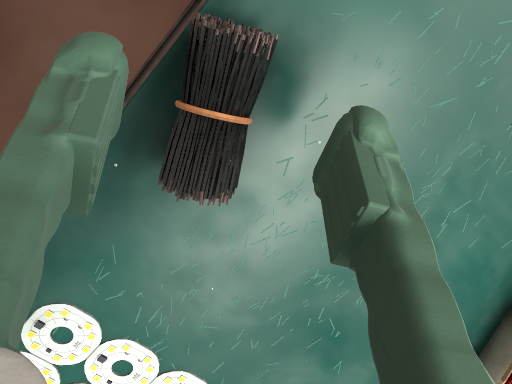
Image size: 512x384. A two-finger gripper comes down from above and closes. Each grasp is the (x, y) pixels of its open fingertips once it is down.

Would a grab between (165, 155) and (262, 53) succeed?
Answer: No

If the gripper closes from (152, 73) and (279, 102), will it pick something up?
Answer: Yes

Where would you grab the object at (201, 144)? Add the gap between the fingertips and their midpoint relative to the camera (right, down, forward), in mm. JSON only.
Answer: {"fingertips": [[141, 89], [279, 121]], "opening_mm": 49, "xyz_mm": [-15, -30, 167]}

